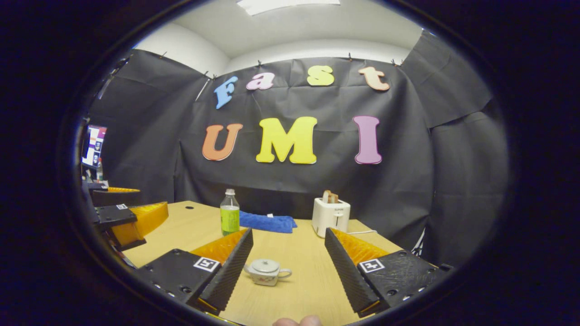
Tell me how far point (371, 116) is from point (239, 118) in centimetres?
90.2

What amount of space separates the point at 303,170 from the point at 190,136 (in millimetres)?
1064

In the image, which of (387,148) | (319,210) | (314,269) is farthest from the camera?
(387,148)

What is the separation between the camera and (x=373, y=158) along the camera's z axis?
2.313 ft

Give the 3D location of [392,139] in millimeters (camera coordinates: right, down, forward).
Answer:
(593, -246, 680)

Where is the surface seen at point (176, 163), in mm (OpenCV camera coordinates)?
(-1036, -149, 1081)

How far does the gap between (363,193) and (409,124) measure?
59.0cm

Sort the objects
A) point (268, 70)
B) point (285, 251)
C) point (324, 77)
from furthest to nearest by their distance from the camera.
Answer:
point (268, 70)
point (324, 77)
point (285, 251)

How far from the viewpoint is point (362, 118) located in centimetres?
72.6

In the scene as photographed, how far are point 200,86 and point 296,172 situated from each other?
1578 mm

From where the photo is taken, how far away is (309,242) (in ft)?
1.74

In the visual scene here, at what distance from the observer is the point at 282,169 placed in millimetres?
864

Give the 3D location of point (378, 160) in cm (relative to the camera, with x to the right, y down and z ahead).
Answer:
(48.5, -10.2, 69.7)

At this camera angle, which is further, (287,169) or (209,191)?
(209,191)

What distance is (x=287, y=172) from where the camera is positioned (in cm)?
85.5

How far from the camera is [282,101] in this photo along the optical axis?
908 mm

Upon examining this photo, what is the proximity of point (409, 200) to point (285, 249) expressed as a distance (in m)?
0.74

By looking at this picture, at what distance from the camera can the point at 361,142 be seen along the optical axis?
0.73 meters

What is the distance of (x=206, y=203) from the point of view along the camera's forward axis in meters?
0.98

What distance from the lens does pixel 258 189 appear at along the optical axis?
2.893ft

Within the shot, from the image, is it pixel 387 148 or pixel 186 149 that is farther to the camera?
pixel 186 149

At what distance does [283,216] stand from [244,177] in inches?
14.39
